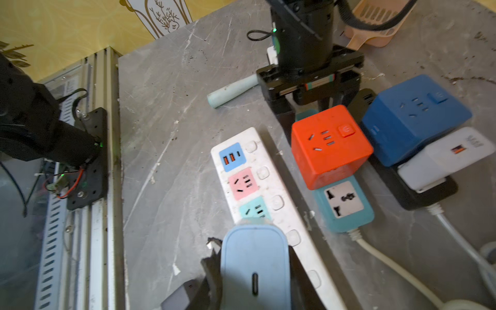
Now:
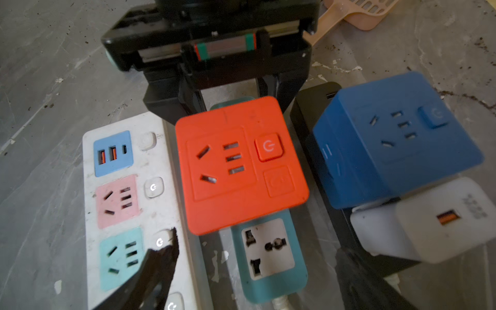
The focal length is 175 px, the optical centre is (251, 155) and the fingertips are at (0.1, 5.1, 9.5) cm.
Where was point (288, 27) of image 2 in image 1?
[349, 69]
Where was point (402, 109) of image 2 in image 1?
[418, 96]
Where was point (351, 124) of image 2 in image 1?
[389, 109]
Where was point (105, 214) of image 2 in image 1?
[237, 191]
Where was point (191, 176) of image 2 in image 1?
[307, 149]
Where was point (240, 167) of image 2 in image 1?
[332, 142]
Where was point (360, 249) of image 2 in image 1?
[409, 189]
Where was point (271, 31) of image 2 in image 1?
[341, 73]
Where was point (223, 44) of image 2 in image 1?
[319, 81]
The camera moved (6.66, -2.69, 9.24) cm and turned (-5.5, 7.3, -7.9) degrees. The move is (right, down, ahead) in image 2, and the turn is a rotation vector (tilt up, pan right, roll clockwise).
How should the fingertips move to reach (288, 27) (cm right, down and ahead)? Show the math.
Match in image 1: (349, 69)
Lens distortion: small
Without the rotation = (349, 69) rotated by (5.5, -7.3, 7.9) degrees = (337, 67)
Shift in x = 337 - 288 = 49 px
Pixels from centre = 337 - 251 = 86 px
Depth = (focal length × move right - pixels from centre × move ahead) / shift = (175 × 6.66 - 86 × 9.24) / 49 = (1165.5 - 794.64) / 49 = 370.86 / 49 = 7.6 cm
Right of the camera ≈ 1.6 cm
Down from the camera ≈ -5.2 cm
Offset = (right, down, depth) - fingertips = (1.6, -5.2, 7.6) - (0.1, 5.1, 9.5) = (1.5, -10.3, -1.9) cm
Between the fingers? no
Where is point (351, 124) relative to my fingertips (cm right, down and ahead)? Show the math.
Match in image 1: (389, 109)
Lens distortion: small, but non-square pixels can throw off triangulation
Depth ≈ 9.2 cm
Right of the camera = (x - centre x) × depth / focal length = (351 - 251) × 9.2 / 175 = 5.3 cm
Down from the camera = (y - centre y) × depth / focal length = (124 - 155) × 9.2 / 175 = -1.6 cm
Offset = (right, down, depth) - fingertips = (5.3, -1.6, 9.2) - (0.1, 5.1, 9.5) = (5.2, -6.7, -0.3) cm
Between the fingers? no
